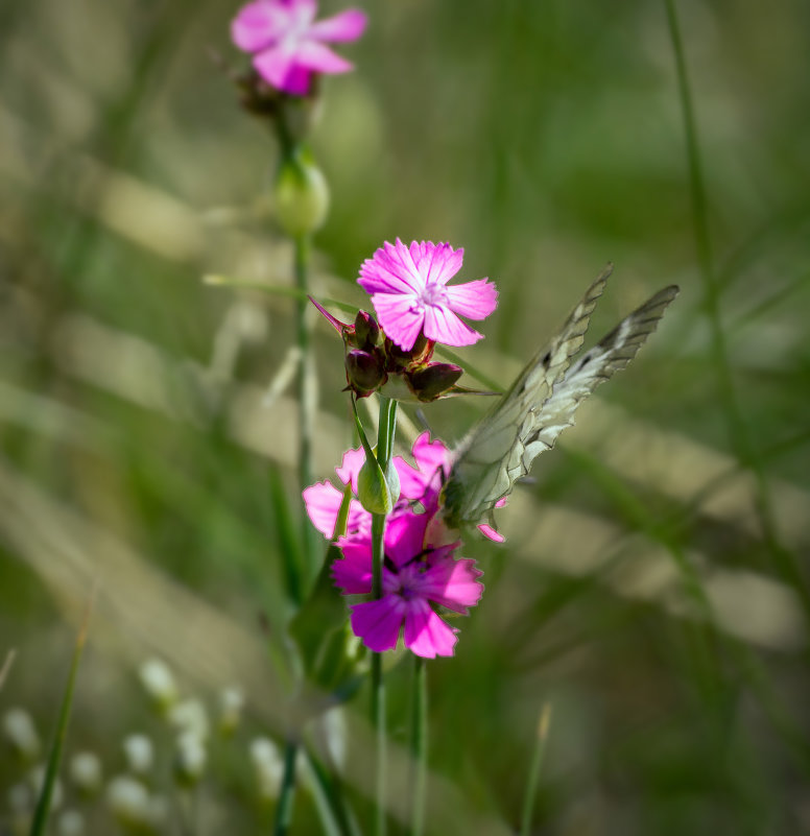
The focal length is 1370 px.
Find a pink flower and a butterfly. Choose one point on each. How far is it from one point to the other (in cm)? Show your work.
Pink flower: pixel (407, 588), depth ≈ 20.3 cm
Butterfly: pixel (541, 406), depth ≈ 19.3 cm
Gap across the image ≈ 3.3 cm
Depth gap = 20.3 - 19.3 = 1.0 cm
Straight-line distance = √(gap across the image² + depth gap²) = √(3.3² + 1.0²) = 3.4 cm
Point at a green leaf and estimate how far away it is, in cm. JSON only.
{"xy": [60, 736], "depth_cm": 20.6}
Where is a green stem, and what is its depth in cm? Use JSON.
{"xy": [306, 398], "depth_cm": 25.6}
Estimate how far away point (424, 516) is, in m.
0.211
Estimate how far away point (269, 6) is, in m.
0.266
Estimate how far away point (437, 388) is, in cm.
18.8
